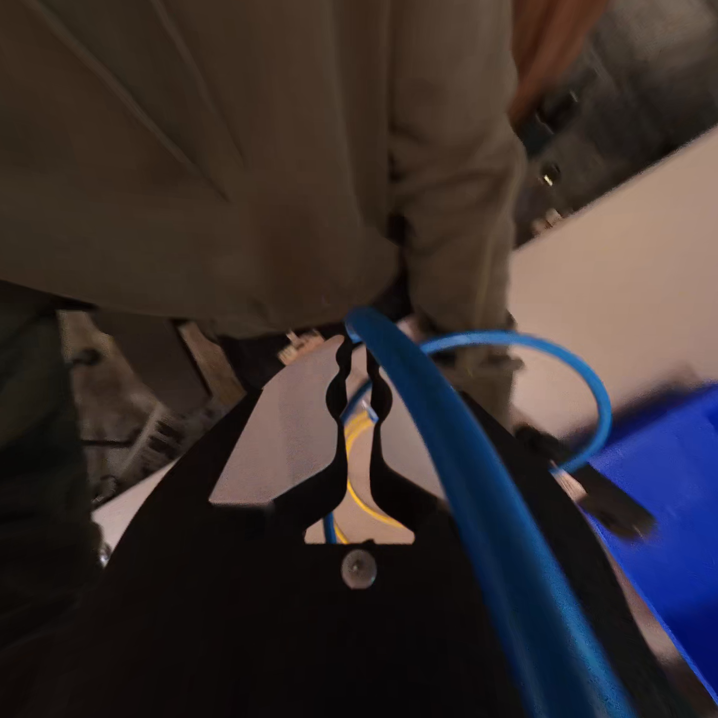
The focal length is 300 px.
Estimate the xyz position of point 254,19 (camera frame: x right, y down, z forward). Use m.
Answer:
(-0.048, -0.158, 0.140)

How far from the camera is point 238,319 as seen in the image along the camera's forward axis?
0.326 m

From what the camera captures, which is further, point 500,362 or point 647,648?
point 500,362

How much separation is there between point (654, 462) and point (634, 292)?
215 mm

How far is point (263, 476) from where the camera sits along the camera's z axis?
0.069 metres

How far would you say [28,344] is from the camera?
220 mm

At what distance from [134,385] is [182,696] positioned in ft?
4.957

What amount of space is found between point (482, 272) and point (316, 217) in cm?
16.0

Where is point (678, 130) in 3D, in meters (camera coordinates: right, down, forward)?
(0.997, -0.714, 0.941)

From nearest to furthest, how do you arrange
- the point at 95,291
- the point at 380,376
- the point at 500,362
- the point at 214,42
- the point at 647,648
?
the point at 647,648 < the point at 380,376 < the point at 214,42 < the point at 95,291 < the point at 500,362

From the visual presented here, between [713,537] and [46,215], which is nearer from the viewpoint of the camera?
[46,215]

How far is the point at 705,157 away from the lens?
0.341 metres

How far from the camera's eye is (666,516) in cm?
38.7

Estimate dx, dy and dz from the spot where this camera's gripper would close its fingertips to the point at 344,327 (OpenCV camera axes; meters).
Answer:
(-0.022, -0.039, 0.299)

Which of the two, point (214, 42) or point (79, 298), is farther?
point (79, 298)

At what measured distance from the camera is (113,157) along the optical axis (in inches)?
6.30

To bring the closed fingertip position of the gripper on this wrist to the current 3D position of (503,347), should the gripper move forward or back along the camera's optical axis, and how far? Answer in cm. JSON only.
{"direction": "forward", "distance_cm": 16.3}

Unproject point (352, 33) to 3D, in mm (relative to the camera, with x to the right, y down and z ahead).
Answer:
(-3, -182, 168)

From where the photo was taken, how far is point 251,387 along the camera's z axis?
498 millimetres

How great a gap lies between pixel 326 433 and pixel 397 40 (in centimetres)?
24.1

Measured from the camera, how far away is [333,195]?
232mm

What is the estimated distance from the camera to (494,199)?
262mm

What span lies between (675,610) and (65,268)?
29.47 inches

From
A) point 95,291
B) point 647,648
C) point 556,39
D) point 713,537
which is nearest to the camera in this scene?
point 647,648

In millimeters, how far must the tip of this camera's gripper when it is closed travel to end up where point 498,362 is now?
214

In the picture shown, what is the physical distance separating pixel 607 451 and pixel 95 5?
19.94 inches

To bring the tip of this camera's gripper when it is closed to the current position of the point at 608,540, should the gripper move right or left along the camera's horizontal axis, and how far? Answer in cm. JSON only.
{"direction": "right", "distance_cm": 31.4}
